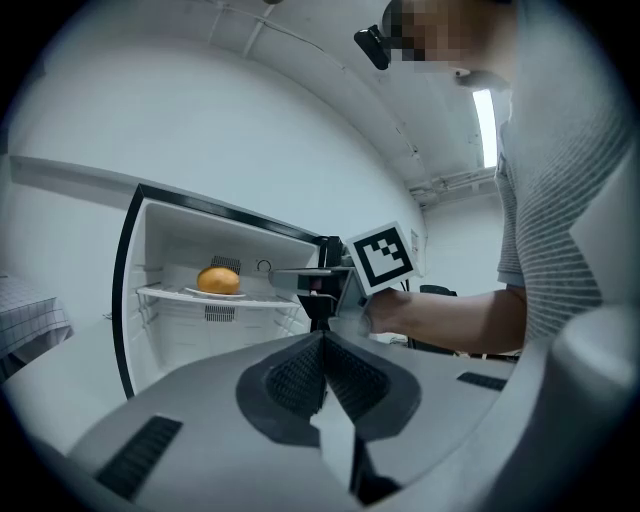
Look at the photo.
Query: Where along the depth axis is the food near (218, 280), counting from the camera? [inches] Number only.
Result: 10.6
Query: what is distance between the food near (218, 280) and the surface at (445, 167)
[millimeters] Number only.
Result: 3024
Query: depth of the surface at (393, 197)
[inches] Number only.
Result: 77.8
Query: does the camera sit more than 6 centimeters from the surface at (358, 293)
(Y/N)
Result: Y
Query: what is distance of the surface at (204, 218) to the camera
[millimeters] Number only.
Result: 234
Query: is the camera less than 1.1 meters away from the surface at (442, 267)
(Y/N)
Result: N
